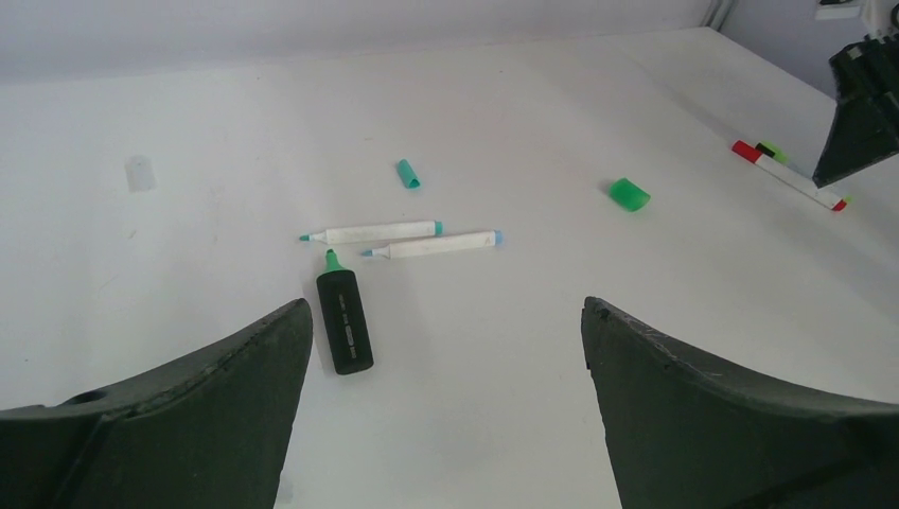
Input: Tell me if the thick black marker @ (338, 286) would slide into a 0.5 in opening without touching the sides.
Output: Nope.
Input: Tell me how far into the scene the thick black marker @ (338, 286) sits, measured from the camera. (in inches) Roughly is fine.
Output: It's 12 in away.
